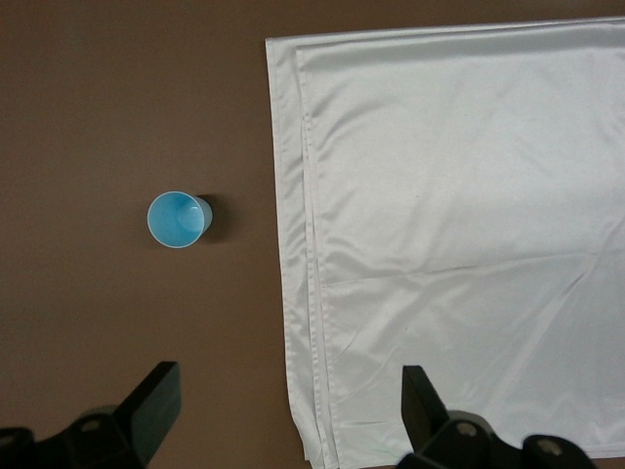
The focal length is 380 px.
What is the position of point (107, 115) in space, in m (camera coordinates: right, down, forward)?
(-0.312, -0.185, 0.564)

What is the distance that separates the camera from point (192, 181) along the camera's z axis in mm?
579

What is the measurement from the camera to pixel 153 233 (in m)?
0.507

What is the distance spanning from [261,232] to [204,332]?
189 mm

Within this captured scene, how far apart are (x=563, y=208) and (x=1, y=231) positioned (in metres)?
0.876

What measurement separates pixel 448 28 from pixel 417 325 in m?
0.451

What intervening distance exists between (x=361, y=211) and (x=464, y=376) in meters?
0.323

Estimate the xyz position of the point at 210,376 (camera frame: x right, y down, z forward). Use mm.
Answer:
(-173, 226, 619)

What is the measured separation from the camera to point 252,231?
590 millimetres

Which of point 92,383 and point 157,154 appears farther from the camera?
point 92,383

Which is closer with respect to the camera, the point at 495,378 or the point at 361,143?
the point at 361,143

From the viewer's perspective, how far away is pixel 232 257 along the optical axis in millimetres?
595

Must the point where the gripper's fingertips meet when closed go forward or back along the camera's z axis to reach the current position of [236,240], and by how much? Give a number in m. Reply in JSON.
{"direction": "forward", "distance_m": 0.427}

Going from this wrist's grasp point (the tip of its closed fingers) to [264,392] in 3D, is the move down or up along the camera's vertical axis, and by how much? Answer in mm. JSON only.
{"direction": "down", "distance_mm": 192}

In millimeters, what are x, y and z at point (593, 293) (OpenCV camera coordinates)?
(447, 88, 604)

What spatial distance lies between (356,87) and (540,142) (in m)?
0.291

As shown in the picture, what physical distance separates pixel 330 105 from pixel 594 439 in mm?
706

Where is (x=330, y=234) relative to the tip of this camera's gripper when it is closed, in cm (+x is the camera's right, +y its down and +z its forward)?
(3.4, -6.8, 42.4)

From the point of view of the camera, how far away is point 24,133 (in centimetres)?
56.5

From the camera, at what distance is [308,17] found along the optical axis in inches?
21.50

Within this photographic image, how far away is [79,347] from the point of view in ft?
2.001

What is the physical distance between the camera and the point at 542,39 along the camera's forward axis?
54.7 cm

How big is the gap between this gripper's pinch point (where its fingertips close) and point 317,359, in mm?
470

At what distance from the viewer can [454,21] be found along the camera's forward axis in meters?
0.547
